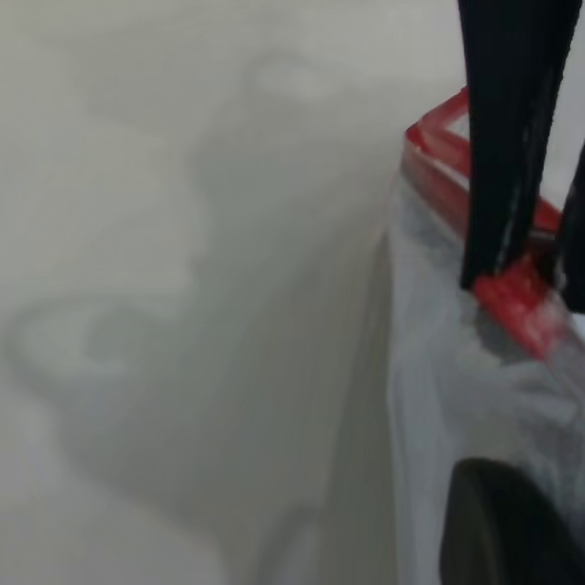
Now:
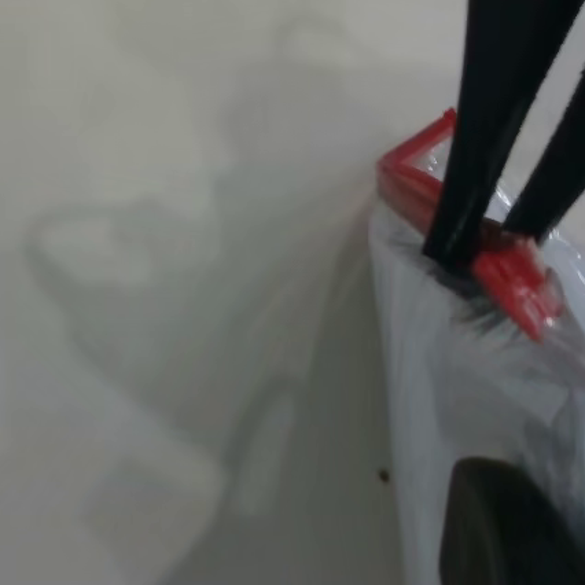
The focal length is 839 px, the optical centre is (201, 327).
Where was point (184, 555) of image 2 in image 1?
out of view
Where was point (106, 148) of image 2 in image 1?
[87, 243]
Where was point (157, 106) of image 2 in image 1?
[133, 191]
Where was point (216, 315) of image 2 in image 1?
[218, 397]
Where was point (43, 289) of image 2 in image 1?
[40, 398]
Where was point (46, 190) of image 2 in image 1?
[32, 296]
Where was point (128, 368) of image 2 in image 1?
[135, 468]
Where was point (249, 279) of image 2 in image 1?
[247, 354]
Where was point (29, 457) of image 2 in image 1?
[45, 580]
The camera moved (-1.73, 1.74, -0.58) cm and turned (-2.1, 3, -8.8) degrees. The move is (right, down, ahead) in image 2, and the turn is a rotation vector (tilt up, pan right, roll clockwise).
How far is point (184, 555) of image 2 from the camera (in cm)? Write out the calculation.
Match in image 1: out of view, so can't triangulate
Depth by eye ≈ 24.3 cm
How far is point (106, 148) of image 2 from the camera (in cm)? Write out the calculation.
Match in image 1: (87, 243)
Lens distortion: small
With the camera's turn undone = (87, 243) rotated by (2.1, -3, 8.8) degrees = (58, 191)
Shift in x = 58 - 106 = -48 px
Pixels from centre = 58 - 201 = -143 px
Depth = (focal length · move right - pixels from centre · move ahead) / shift = (839 · (-1.73) - (-143) · (-0.58)) / (-48) = (-1451.47 - 82.94) / (-48) = -1534.41 / (-48) = 32.0 cm
